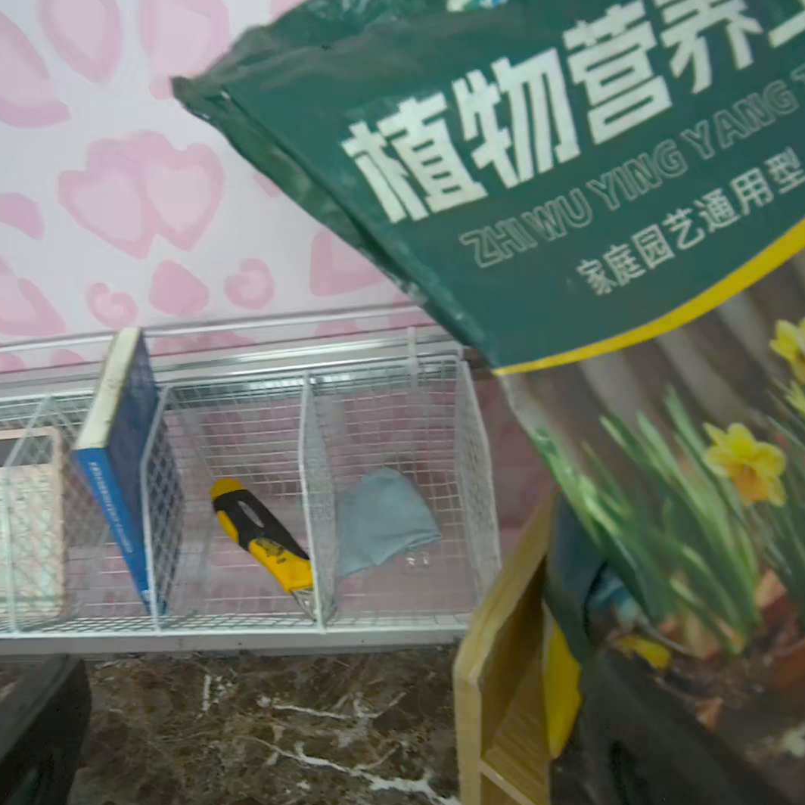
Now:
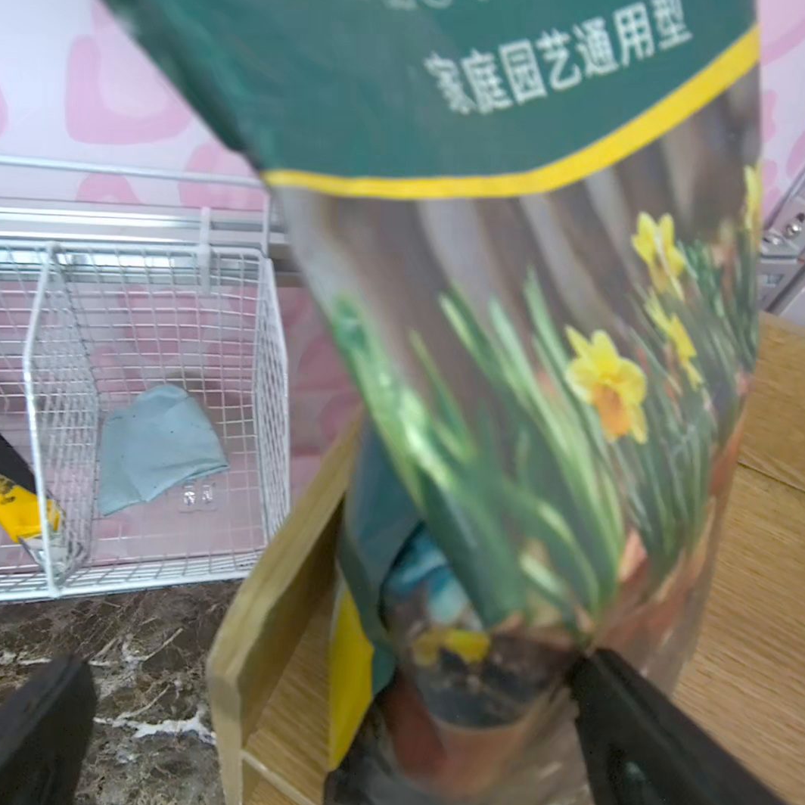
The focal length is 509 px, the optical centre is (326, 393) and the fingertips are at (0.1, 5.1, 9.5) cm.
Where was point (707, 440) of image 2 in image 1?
out of view
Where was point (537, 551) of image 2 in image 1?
[681, 576]
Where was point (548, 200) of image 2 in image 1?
[683, 332]
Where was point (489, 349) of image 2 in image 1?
[638, 446]
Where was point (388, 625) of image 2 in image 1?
[591, 637]
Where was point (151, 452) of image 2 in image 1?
[377, 523]
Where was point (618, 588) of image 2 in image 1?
[760, 612]
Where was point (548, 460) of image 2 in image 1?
[689, 517]
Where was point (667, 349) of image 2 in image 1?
out of view
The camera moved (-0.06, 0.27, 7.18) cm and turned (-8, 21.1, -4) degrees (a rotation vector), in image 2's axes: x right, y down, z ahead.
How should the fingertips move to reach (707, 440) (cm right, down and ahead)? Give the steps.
Match in image 1: out of view, so can't triangulate
Depth by eye ≈ 11.9 cm
Right of the camera = (x − centre x) × depth ÷ focal length = (707 − 326) × 11.9 ÷ 509 = 8.9 cm
Down from the camera = (y − centre y) × depth ÷ focal length = (440 − 393) × 11.9 ÷ 509 = 1.1 cm
From the fingertips = (right, down, depth) − fingertips = (8.9, 1.1, 11.9) − (0.1, 5.1, 9.5) = (8.8, -4.0, 2.4) cm
Between the fingers? no
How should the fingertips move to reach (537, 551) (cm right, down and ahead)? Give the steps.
Match in image 1: (681, 576)
Lens distortion: small
With the camera's turn undone = (681, 576) rotated by (8, -21.1, 4) degrees = (435, 491)
Parallax in x = 435 − 537 = -102 px
Pixels from centre = 435 − 326 = 109 px
Depth = (focal length × move right − pixels from centre × move ahead) ÷ parallax = (509 × (-0.06) − 109 × 7.18) ÷ (-102) = (-30.54 − 782.62) ÷ (-102) = -813.16 ÷ (-102) = 8.0 cm
Right of the camera ≈ 3.3 cm
Down from the camera ≈ 2.3 cm
From the fingertips = (right, down, depth) − fingertips = (3.3, 2.3, 8.0) − (0.1, 5.1, 9.5) = (3.2, -2.8, -1.5) cm
Between the fingers? no
